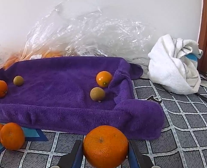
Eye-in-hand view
Point (71, 5) sits deeper in the scene than the crumpled white cloth at (173, 67), by 0.164 meters.
Point (105, 57) sits deeper in the scene than point (167, 128), by 0.164 meters.
Measured point to point, the crumpled white cloth at (173, 67) and point (160, 53) are 0.063 meters apart.
The range from the camera to point (136, 119) is 0.156 meters.
The distance between the camera and point (160, 53) comes out to 0.288 meters.
